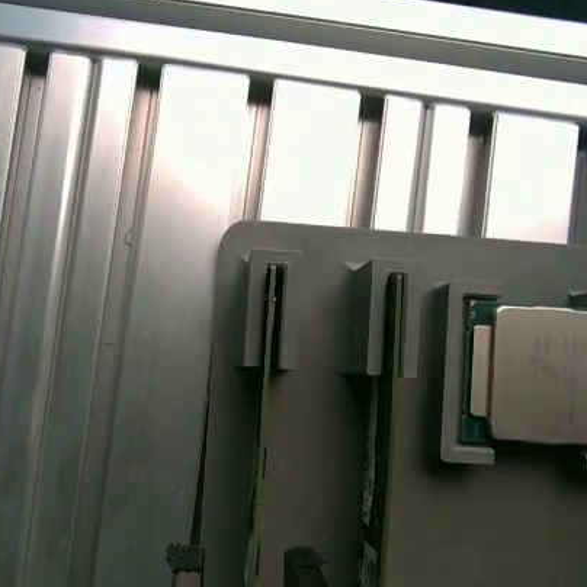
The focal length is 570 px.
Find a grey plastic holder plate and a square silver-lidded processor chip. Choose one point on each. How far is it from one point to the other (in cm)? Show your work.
Grey plastic holder plate: pixel (548, 545), depth ≈ 19.0 cm
Square silver-lidded processor chip: pixel (548, 387), depth ≈ 17.8 cm
Gap in the image plane ≈ 5.4 cm
Depth gap = 19.0 − 17.8 = 1.2 cm
Straight-line distance = √(gap in the image plane² + depth gap²) = √(5.4² + 1.2²) = 5.5 cm
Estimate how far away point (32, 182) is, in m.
0.20
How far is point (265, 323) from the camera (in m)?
0.17
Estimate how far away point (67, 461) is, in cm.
19.4
